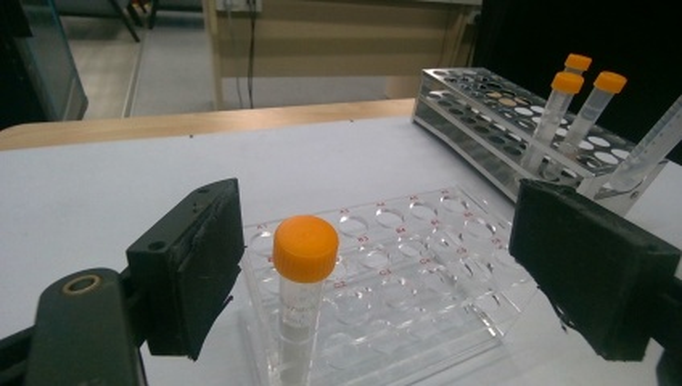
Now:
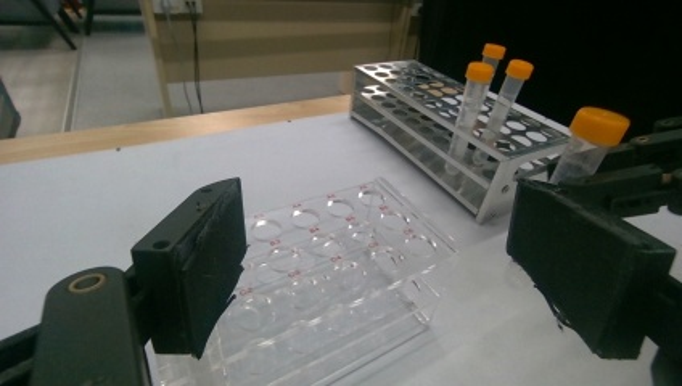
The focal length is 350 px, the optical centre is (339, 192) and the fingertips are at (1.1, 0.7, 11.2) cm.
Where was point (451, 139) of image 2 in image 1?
[524, 150]
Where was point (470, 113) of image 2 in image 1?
[550, 125]
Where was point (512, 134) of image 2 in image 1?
[595, 150]
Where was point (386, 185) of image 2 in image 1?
[468, 192]
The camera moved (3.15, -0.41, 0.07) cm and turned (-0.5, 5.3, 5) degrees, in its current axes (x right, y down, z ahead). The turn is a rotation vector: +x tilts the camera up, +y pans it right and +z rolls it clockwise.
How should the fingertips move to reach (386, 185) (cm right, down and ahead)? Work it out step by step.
In image 1: (468, 192)
Lens distortion: small
Corrected for the turn = (468, 192) rotated by (0.5, -5.3, -5) degrees = (432, 179)
Parallax in x = 432 − 386 = 46 px
Pixels from centre = 432 − 339 = 93 px
Depth = (focal length × move right − pixels from centre × move ahead) ÷ parallax = (350 × 3.15 − 93 × 0.07) ÷ 46 = (1102.5 − 6.51) ÷ 46 = 1095.99 ÷ 46 = 23.8 cm
Right of the camera = (x − centre x) × depth ÷ focal length = (386 − 339) × 23.8 ÷ 350 = 3.2 cm
Down from the camera = (y − centre y) × depth ÷ focal length = (185 − 192) × 23.8 ÷ 350 = -0.5 cm
Offset = (right, down, depth) − fingertips = (3.2, -0.5, 23.8) − (1.1, 0.7, 11.2) = (2.1, -1.2, 12.6) cm
Would closing now pinch that exact spot? no
